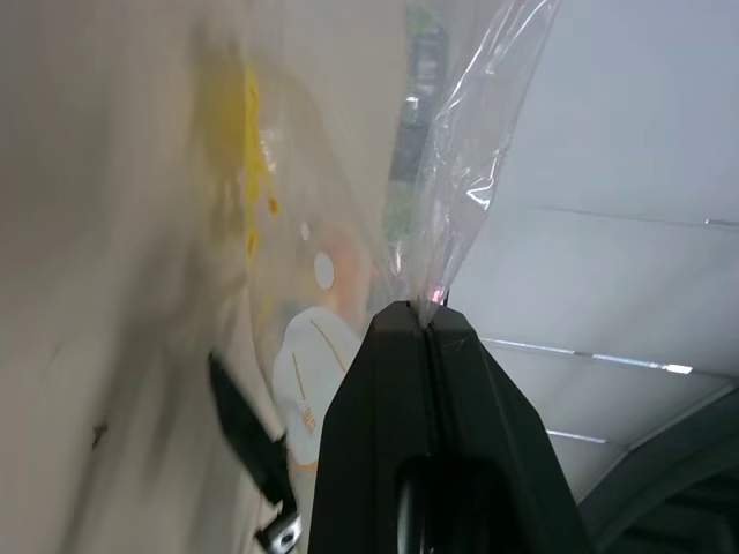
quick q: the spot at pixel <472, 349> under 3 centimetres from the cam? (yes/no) No
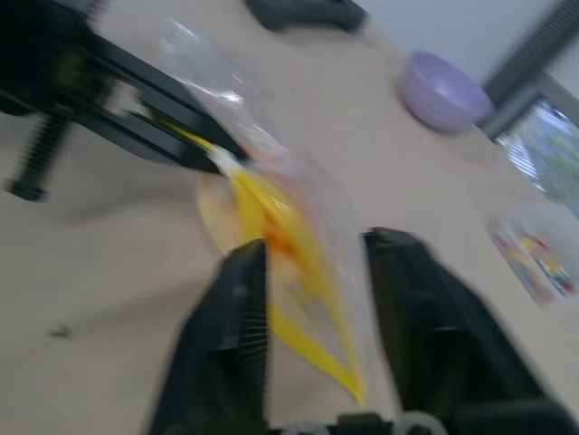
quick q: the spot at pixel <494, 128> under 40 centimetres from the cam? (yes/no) No
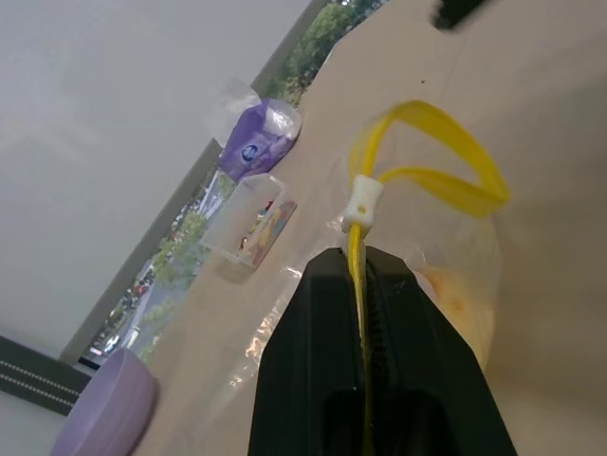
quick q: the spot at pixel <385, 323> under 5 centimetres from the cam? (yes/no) No
